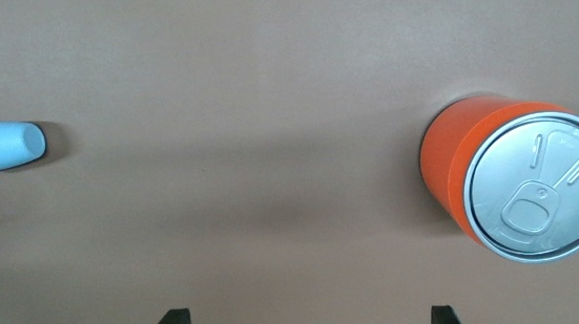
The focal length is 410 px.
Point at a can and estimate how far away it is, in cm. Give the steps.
Pixel: (523, 173)
Edges: (481, 243), (556, 105)
Size in pixels = sqrt((556 - 481)^2 + (243 - 105)^2) = 157 px
Physical size: about 16.5 cm
Depth = focal length * physical size / size in pixels = 410 * 16.5 / 157 = 43.1 cm
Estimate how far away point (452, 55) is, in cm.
59.2
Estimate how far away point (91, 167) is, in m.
0.64
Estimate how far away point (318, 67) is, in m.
0.60
